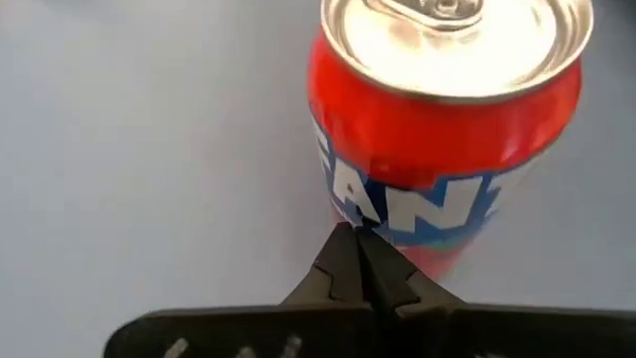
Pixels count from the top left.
### Is the distance from the camera to point column 24, row 60 greater than the distance to point column 463, row 262? Write 1 for yes and 0 for no.
1

### How far from the camera would you say point column 119, row 259 is? Answer in a sentence.
The range from the camera to point column 119, row 259 is 195 millimetres.

### which one closer to camera, point column 393, row 63 or point column 212, row 140? Answer in a sentence.
In the depth comparison of point column 393, row 63 and point column 212, row 140, the closer one is point column 393, row 63.

### Where along the depth axis is point column 11, row 327, counting from the camera? Answer in a sentence.
Point column 11, row 327 has a depth from the camera of 184 millimetres.

### What's the spatial distance between point column 11, row 327 and point column 212, row 140? Answer in a sentence.
The segment joining point column 11, row 327 and point column 212, row 140 has a length of 147 millimetres.

